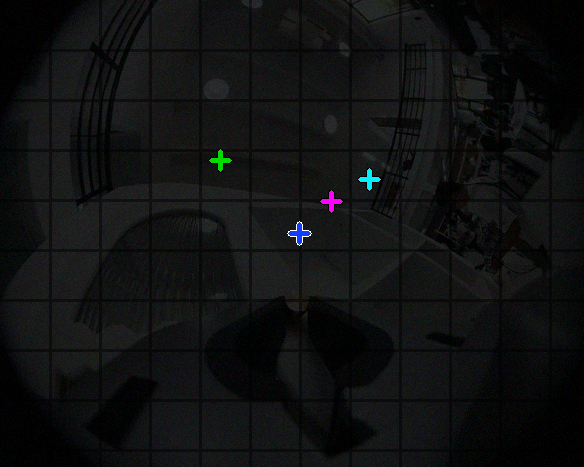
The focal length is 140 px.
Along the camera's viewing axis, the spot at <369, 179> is 4.99 metres out.
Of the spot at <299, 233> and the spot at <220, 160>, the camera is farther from the spot at <220, 160>.
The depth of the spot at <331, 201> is 5.54 metres.
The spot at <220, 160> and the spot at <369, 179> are 5.38 metres apart.
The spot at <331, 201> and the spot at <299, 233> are 5.43 metres apart.
